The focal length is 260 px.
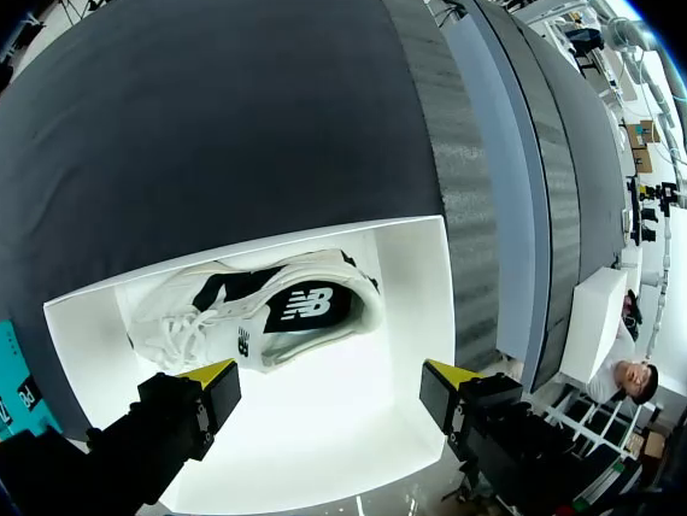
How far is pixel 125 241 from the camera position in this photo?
23.9 cm

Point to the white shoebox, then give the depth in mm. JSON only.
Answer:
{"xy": [412, 275], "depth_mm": 257}

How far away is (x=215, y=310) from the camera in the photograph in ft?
0.65

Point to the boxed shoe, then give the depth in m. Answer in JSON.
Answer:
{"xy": [256, 311], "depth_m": 0.191}

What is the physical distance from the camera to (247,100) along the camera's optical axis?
268mm

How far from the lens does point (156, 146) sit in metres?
0.24

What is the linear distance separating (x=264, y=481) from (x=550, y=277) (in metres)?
0.74

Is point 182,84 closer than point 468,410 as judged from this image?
No

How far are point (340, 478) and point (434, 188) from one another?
42.2 centimetres

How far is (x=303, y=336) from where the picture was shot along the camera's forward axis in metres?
0.26

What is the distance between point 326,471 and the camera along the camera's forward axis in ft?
0.82

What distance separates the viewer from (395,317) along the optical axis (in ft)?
1.03

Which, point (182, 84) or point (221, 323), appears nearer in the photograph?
point (221, 323)

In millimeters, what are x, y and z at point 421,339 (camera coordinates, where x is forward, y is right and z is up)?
(262, 87, -89)

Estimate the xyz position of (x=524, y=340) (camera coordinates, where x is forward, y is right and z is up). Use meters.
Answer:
(0.589, 0.545, -0.238)

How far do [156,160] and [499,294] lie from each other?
594 mm

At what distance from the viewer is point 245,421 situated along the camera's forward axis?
0.30 metres

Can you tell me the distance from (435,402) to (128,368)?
0.36m
